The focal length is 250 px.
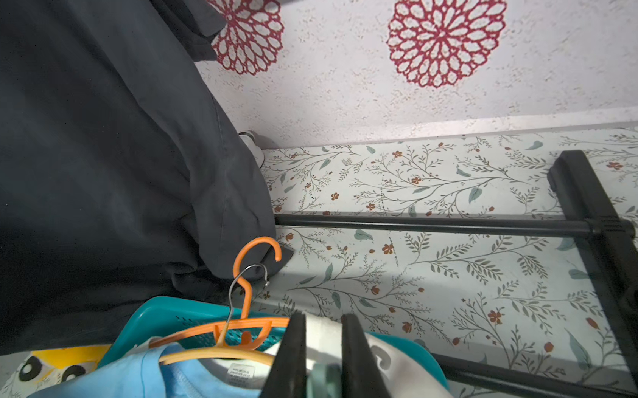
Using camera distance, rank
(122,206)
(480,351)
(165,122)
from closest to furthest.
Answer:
(480,351) < (122,206) < (165,122)

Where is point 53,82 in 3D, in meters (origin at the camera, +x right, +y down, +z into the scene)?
(-0.252, -0.103, 0.241)

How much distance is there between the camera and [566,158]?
0.333 m

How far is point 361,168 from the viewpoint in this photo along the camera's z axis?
1.639 feet

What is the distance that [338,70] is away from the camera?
0.481 metres

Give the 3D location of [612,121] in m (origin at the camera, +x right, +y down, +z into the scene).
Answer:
(0.464, -0.114, 0.383)

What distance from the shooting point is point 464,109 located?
46.6 cm

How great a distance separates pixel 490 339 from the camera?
0.277 metres

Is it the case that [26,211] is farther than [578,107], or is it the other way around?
[578,107]

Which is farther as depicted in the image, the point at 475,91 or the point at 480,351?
the point at 475,91

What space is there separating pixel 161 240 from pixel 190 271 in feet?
0.228

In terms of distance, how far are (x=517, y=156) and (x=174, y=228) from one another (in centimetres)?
54.3

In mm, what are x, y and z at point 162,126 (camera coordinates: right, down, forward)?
(-202, -88, 327)

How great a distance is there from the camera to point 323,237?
430 millimetres

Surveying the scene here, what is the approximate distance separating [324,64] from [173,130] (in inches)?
11.62

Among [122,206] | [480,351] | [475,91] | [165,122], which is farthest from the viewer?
[475,91]

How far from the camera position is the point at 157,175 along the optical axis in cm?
33.9

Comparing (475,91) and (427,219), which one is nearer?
(427,219)

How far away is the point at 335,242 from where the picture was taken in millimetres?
415

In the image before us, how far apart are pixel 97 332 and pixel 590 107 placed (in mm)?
775

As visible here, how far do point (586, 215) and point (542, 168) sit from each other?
0.105 metres

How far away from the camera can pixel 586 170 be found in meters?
0.314

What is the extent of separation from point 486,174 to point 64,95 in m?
0.543
